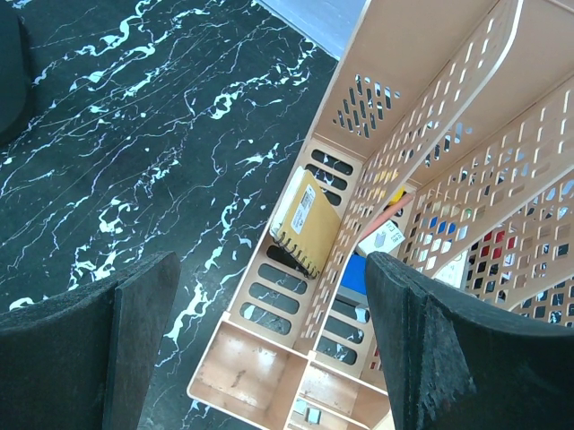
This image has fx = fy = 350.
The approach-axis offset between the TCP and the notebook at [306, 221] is 14.4 cm.
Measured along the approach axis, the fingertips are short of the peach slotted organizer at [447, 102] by 13.7 cm.
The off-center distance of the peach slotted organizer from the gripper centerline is 12.4 cm right.
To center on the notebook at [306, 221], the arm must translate right.
